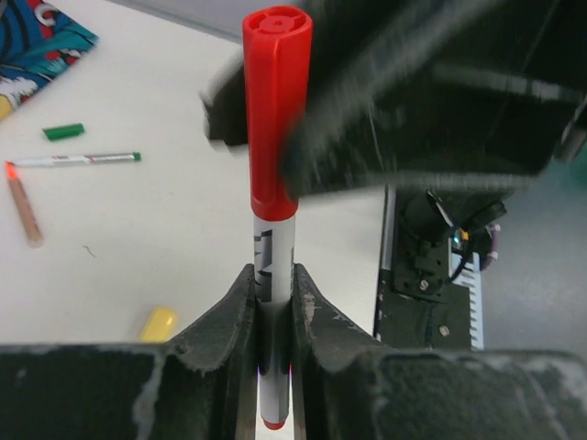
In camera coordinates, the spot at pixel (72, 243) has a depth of 39.0 centimeters.
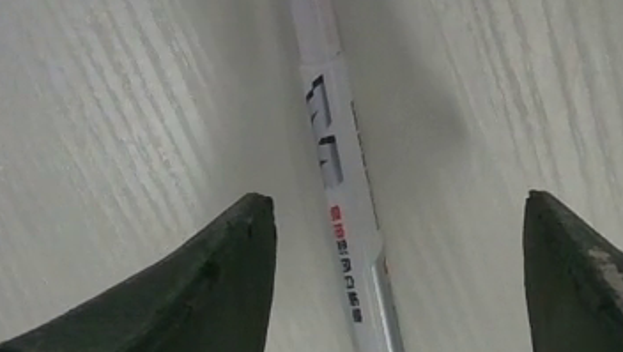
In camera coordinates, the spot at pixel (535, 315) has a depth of 13.3 centimeters.
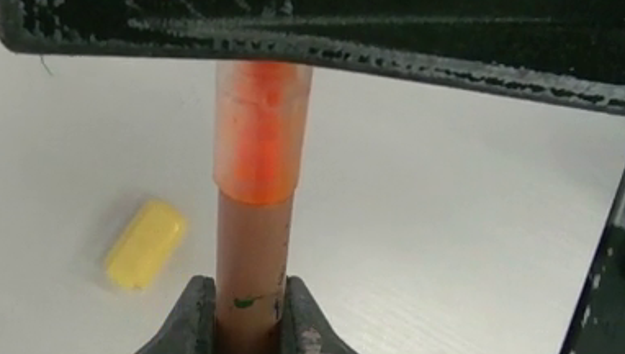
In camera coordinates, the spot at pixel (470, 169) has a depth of 39.2 centimeters.
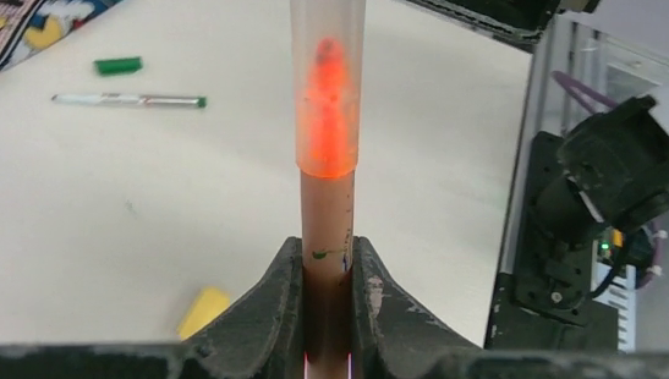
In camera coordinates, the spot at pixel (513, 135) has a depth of 55.3 centimeters.
